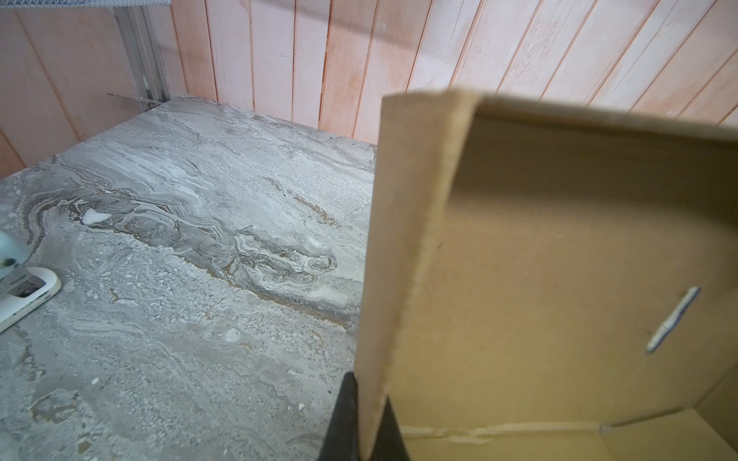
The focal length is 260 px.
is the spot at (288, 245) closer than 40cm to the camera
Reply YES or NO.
YES
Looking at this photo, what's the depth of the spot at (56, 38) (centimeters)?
33.5cm
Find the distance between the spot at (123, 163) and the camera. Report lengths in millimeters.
294mm
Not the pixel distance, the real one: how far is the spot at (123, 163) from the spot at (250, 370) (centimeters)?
28.0cm
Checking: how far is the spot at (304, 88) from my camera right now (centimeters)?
43.5cm
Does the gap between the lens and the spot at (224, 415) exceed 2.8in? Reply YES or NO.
YES
